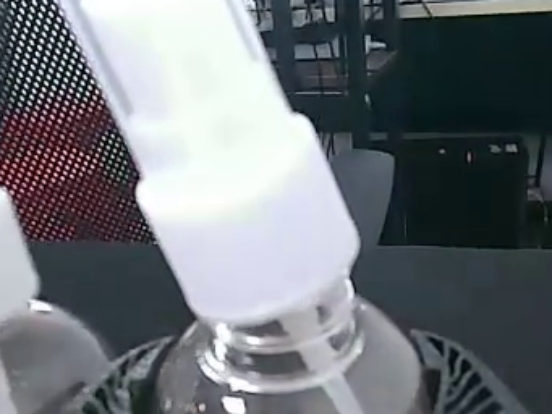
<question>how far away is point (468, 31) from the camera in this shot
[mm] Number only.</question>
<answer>1519</answer>
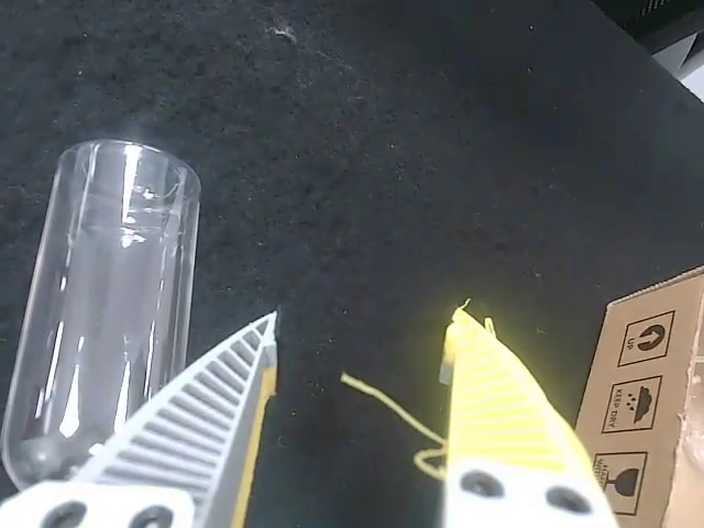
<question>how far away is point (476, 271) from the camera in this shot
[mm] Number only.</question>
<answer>230</answer>
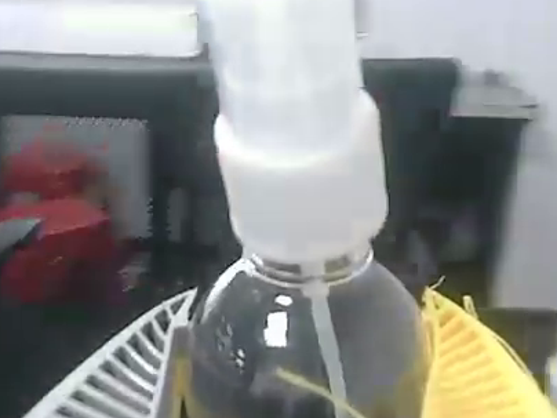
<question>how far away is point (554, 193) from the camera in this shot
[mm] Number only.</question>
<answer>1522</answer>
